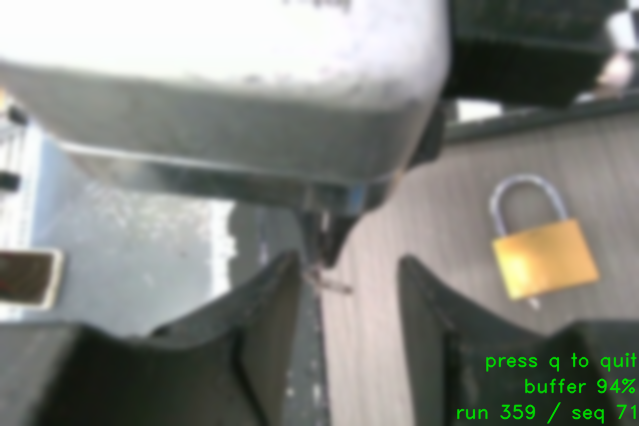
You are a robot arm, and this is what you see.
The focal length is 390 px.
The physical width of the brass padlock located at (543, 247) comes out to seven centimetres.
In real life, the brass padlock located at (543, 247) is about ten centimetres long.
